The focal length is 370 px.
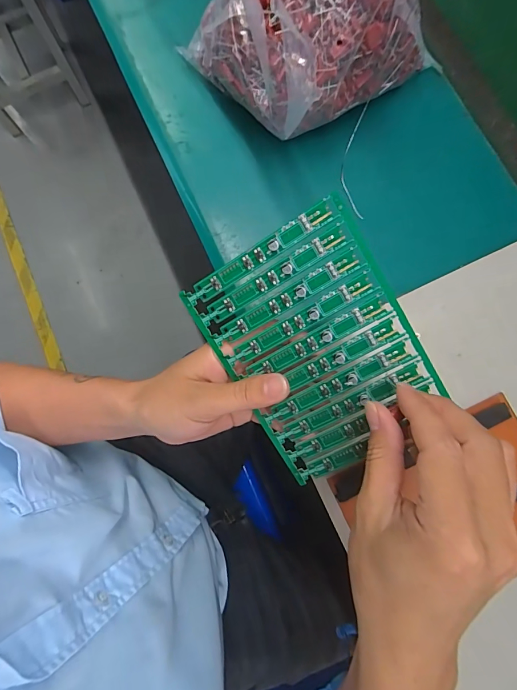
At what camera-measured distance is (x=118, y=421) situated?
28.9cm

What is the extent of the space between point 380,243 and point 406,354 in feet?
0.511

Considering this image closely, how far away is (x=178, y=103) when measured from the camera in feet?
1.269

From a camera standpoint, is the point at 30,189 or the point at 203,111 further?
the point at 30,189

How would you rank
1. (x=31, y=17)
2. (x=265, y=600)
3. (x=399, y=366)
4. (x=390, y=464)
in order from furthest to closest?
1. (x=31, y=17)
2. (x=265, y=600)
3. (x=399, y=366)
4. (x=390, y=464)

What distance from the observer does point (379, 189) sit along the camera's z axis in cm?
36.3

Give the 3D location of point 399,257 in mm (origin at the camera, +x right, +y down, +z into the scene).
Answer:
(134, -83, 350)

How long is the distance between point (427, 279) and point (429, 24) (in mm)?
299

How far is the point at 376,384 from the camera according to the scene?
247 mm

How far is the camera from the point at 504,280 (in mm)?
343

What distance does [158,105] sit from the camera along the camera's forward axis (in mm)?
389

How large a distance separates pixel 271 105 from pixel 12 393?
34.6 centimetres

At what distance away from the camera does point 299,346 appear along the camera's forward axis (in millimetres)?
250

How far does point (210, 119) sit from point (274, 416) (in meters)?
0.313

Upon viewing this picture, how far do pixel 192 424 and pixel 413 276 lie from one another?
0.244 m

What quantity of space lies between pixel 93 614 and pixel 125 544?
0.221ft

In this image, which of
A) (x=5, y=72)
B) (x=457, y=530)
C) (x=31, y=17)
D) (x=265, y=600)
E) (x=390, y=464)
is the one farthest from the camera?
(x=5, y=72)

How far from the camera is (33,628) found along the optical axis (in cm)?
21.7

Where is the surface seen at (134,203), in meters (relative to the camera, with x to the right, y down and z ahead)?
(-0.401, -0.460, 1.201)

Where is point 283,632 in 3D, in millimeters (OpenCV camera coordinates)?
(32, 364, 469)

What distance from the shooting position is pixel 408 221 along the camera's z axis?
0.359 m

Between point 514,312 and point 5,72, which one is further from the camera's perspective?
point 5,72

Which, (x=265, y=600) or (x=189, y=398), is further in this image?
(x=265, y=600)
